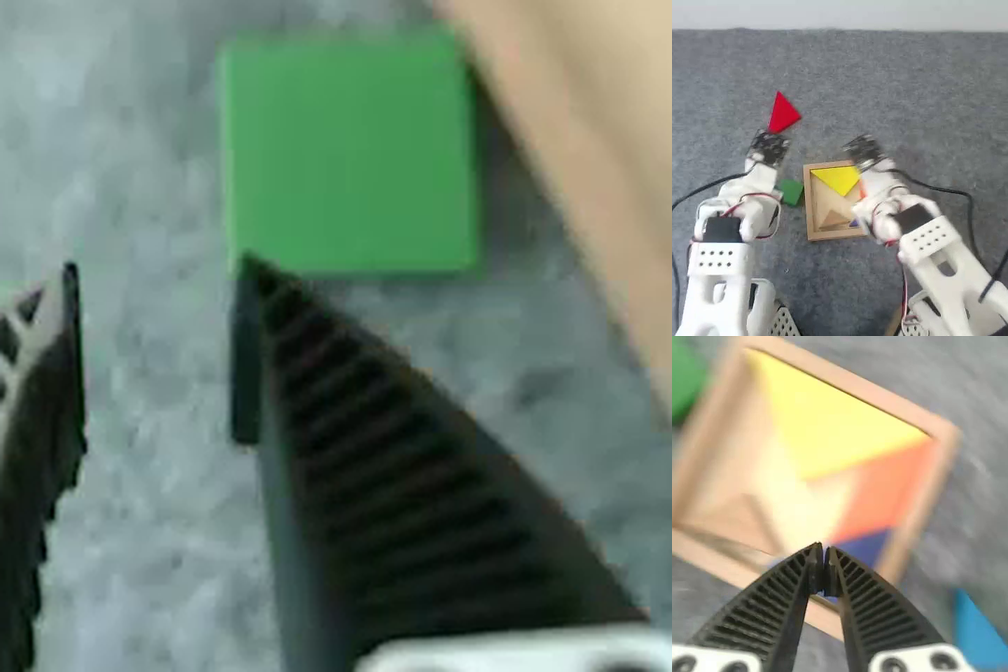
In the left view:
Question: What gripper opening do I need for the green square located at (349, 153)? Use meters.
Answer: Roughly 0.035 m

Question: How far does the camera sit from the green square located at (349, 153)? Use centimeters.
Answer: Roughly 16.9 cm

